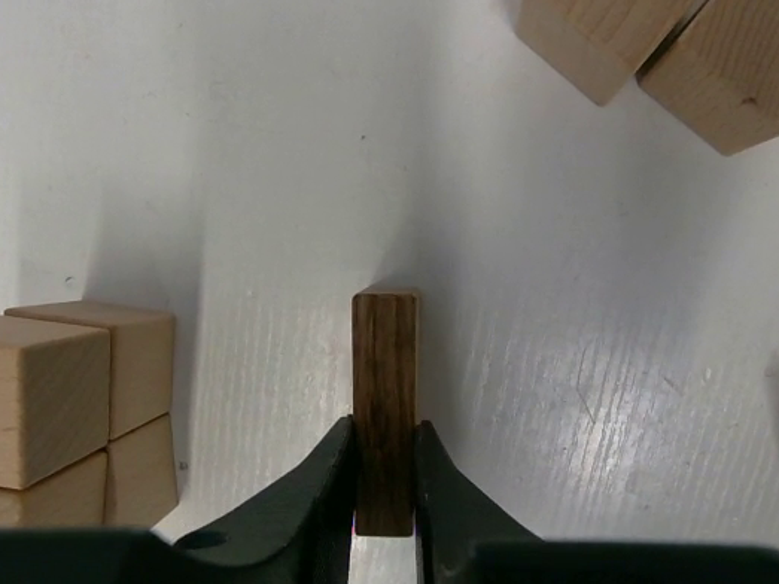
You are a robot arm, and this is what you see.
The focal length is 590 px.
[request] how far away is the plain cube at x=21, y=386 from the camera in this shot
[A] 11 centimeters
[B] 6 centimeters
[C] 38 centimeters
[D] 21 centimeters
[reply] A
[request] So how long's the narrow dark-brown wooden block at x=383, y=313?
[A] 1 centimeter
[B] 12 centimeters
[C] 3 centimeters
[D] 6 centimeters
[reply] D
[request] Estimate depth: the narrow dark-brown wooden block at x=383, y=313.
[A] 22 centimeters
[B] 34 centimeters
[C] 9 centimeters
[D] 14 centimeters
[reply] D
